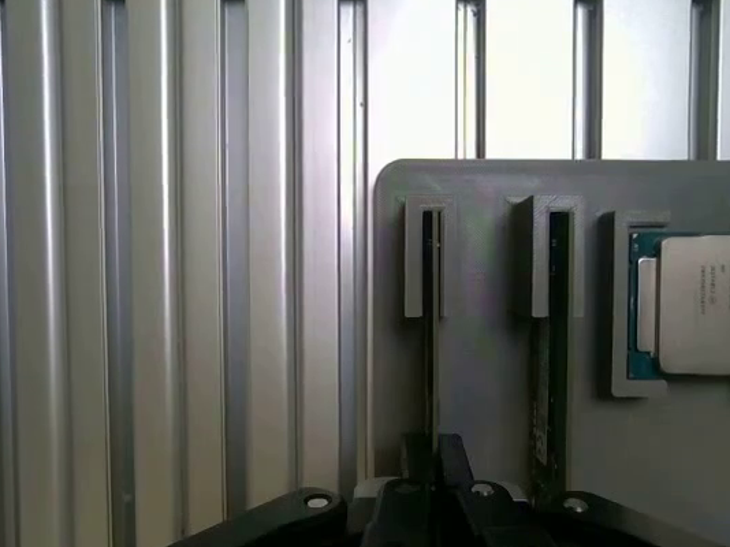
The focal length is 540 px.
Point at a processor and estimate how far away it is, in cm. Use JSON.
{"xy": [706, 304], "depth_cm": 16.1}
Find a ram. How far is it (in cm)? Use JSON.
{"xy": [431, 322], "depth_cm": 15.6}
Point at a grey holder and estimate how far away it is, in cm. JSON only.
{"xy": [481, 376], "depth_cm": 17.5}
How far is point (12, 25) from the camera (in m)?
0.180
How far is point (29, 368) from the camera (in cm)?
18.3
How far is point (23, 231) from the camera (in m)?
0.182
